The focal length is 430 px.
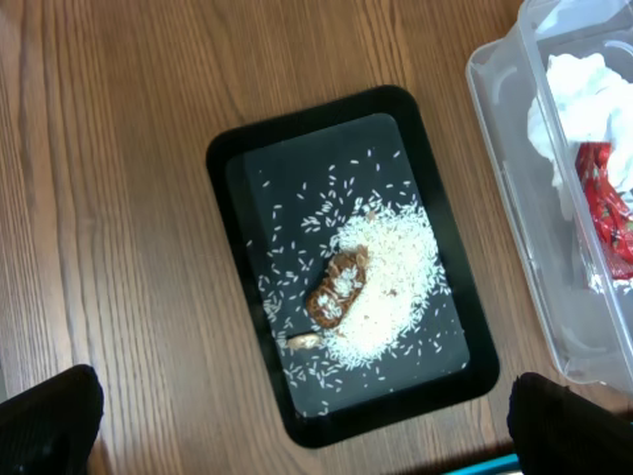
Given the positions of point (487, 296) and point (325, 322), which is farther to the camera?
point (487, 296)

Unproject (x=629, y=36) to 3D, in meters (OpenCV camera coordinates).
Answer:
(0.297, -0.191, 0.409)

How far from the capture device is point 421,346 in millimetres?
391

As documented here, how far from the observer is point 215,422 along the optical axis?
382 mm

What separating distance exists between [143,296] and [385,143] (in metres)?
0.264

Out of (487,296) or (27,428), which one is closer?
(27,428)

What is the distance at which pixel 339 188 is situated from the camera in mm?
396

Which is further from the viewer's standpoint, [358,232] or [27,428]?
[358,232]

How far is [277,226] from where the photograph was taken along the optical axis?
392mm

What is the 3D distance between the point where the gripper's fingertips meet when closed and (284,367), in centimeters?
30.4

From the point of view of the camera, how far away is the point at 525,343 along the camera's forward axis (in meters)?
0.397

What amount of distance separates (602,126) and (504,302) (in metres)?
0.181

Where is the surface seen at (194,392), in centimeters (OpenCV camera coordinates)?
(-11.0, 14.0, 38.3)

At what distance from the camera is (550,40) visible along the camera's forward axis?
15.45 inches

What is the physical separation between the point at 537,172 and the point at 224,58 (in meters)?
0.310

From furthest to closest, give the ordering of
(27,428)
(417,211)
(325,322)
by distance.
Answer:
(417,211), (325,322), (27,428)

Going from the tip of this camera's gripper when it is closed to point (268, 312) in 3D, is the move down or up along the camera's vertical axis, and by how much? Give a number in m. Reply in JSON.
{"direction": "down", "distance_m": 0.033}

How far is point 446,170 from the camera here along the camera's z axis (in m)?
0.403

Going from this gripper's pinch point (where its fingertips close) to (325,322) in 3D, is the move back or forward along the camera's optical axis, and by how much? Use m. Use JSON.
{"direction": "forward", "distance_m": 0.273}

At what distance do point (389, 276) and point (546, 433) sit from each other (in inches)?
12.09

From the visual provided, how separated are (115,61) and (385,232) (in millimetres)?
300

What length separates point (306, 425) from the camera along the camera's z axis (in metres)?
0.382

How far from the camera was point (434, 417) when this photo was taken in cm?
38.9

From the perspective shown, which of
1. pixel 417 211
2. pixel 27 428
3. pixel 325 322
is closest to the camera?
pixel 27 428

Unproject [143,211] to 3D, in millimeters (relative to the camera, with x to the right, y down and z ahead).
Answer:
(-160, -24, 391)

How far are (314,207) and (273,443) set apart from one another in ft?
0.710

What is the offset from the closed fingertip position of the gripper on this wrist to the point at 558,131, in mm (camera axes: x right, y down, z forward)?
(177, -110, 215)
